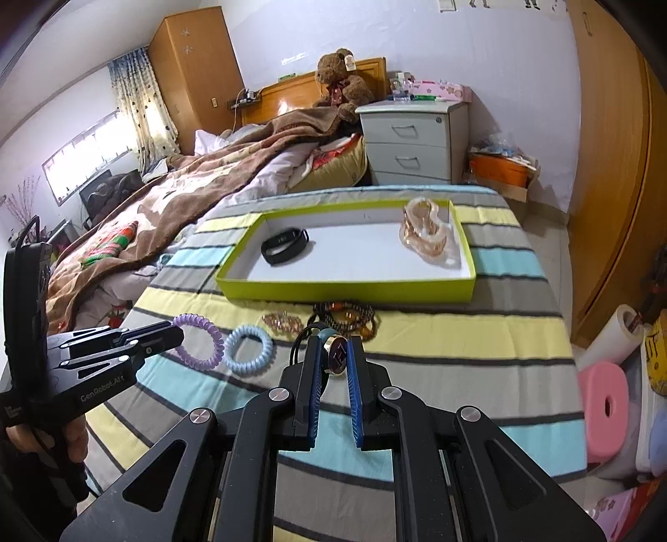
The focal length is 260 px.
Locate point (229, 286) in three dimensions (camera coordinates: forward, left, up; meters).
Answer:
(0.277, 0.117, -0.007)

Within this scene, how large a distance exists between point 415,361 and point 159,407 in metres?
0.257

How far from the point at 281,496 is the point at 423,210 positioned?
0.322 meters

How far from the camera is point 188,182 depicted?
109.9 cm

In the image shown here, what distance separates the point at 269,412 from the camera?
0.070 metres

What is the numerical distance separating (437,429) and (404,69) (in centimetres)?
156.4

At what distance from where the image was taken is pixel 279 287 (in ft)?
0.841

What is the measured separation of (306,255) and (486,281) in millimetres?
216

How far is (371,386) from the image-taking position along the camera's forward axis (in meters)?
0.084

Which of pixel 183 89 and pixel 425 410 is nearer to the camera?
pixel 425 410

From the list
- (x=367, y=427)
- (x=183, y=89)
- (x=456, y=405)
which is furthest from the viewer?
(x=183, y=89)

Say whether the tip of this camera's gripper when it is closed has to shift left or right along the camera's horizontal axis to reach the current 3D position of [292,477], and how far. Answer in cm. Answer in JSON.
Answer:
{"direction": "left", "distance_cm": 2.9}

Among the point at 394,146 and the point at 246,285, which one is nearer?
the point at 246,285

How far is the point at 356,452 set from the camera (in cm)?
15.2

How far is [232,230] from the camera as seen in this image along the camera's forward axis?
0.438m

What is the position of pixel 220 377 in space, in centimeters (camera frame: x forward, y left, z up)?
(21.9, 10.8, -9.5)

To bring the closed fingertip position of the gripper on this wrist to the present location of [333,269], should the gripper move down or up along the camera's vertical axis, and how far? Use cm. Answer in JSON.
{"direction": "up", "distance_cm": 4.9}

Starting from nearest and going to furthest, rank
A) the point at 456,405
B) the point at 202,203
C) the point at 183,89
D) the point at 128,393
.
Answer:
the point at 456,405, the point at 128,393, the point at 202,203, the point at 183,89

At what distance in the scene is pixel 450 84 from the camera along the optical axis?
831 millimetres

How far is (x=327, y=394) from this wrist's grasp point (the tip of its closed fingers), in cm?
8.4

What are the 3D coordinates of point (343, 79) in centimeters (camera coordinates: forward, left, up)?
(99.6, -5.8, 100.4)

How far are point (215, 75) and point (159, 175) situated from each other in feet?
3.646

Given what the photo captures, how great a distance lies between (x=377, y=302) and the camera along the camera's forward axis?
24.4cm

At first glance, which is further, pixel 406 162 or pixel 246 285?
pixel 406 162

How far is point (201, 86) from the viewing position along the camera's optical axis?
59.43 inches

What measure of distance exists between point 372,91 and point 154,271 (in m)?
1.332

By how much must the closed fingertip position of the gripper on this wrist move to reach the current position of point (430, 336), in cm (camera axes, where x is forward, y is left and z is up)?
(7.9, -8.4, -1.2)
